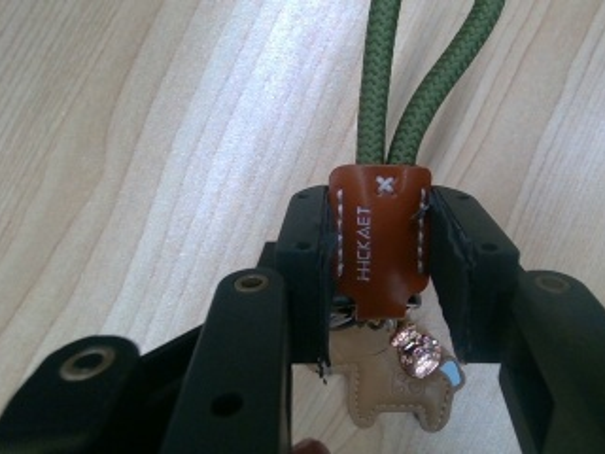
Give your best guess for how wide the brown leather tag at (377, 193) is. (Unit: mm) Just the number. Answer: 20
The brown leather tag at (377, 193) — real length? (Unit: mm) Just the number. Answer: 34
